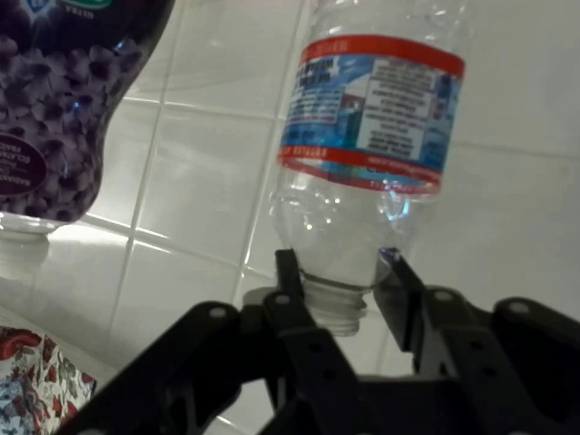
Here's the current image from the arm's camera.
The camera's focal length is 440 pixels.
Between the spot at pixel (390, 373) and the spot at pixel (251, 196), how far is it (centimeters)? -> Somewhere around 14.9 cm.
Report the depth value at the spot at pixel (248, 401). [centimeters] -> Looks like 30.7 cm.
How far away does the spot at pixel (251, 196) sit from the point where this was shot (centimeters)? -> The camera is 32.2 cm from the spot at pixel (251, 196).
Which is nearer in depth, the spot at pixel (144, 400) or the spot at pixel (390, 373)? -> The spot at pixel (144, 400), by the look of it.
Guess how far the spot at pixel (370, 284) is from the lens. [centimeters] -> I'd estimate 15.4 cm.
